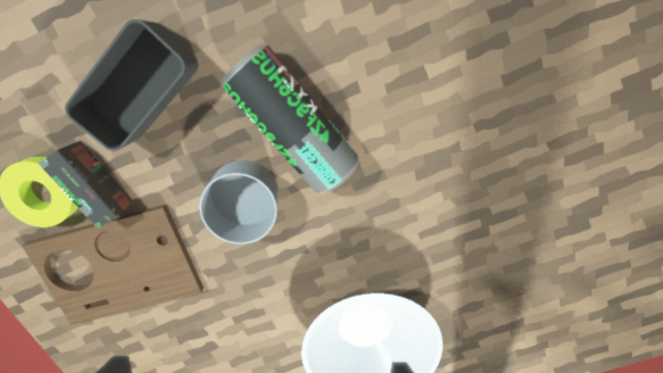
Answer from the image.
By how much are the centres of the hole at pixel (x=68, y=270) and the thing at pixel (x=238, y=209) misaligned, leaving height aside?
213 millimetres.
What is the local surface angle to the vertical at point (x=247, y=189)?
90°.
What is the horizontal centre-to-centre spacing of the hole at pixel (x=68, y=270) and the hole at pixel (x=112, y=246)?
61 millimetres.
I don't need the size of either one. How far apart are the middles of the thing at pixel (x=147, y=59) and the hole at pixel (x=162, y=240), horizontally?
158 millimetres.
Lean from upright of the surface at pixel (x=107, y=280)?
90°.
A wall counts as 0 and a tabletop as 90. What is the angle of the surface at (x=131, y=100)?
90°.
